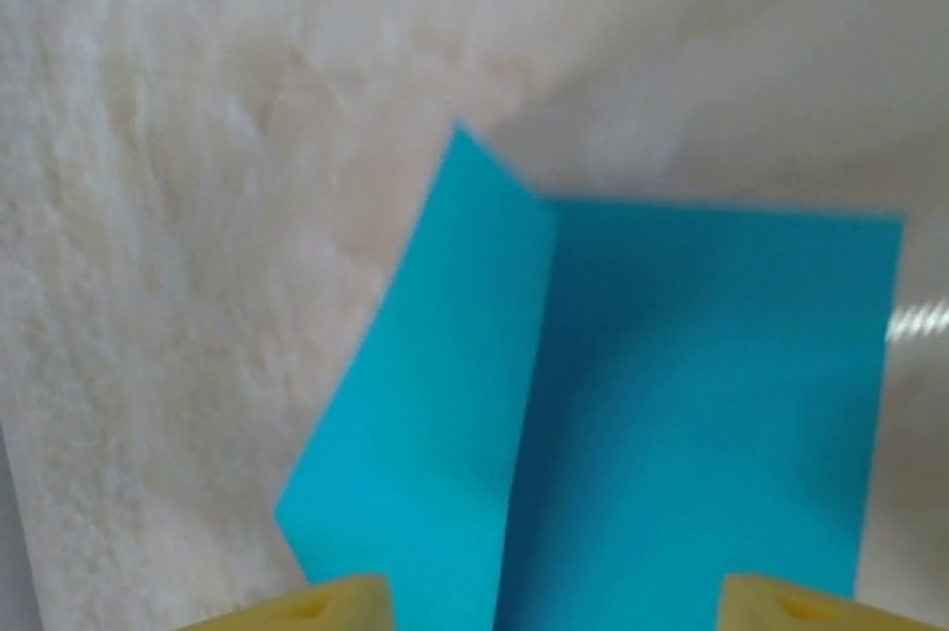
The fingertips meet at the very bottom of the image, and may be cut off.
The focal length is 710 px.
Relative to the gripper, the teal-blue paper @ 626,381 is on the right.
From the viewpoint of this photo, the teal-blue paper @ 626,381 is 130 millimetres away.
